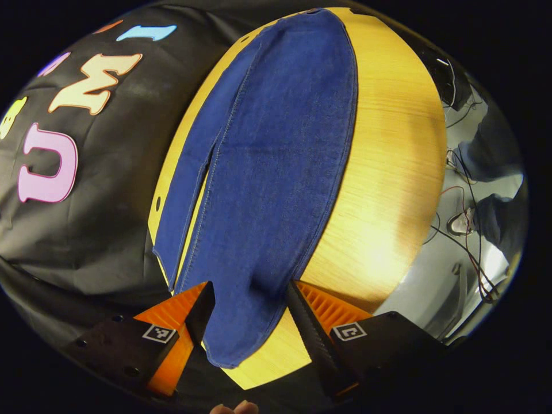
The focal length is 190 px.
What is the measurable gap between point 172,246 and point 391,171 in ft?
1.260

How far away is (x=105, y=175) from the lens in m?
0.413

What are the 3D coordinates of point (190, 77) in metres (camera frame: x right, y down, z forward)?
(-0.326, -0.616, 0.515)

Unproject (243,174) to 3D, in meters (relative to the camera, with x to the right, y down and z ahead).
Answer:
(-0.037, -0.042, 0.205)

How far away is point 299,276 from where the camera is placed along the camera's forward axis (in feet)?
0.446

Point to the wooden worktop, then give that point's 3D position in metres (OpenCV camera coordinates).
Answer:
(390,172), at (0.076, -0.025, 0.103)

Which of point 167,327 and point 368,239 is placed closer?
point 167,327

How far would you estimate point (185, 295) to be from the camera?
100mm

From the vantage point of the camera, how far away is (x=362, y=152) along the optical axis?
11.8cm

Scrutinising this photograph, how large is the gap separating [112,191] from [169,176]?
0.254 meters

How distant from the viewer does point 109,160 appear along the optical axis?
0.409 metres

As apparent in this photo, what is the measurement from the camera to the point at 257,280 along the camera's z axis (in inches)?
6.39

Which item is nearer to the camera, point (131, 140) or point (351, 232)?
point (351, 232)

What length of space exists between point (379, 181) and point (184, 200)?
1.045 feet

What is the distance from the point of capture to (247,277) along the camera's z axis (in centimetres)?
17.1

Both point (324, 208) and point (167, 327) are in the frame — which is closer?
point (167, 327)

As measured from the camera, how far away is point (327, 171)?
0.136 metres

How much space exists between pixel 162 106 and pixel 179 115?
0.086m
